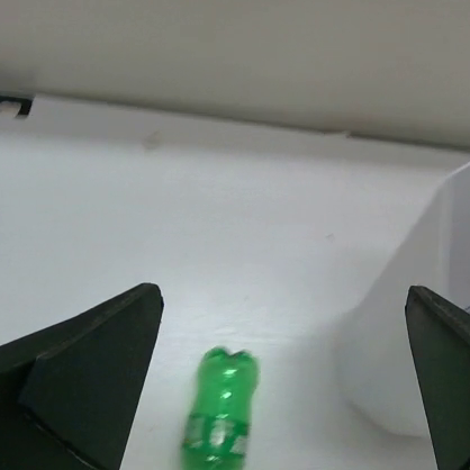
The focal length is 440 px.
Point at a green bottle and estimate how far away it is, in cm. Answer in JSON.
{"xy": [219, 419], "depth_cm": 40.2}
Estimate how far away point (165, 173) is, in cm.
55.9
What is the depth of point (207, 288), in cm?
51.1
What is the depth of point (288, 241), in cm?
56.0
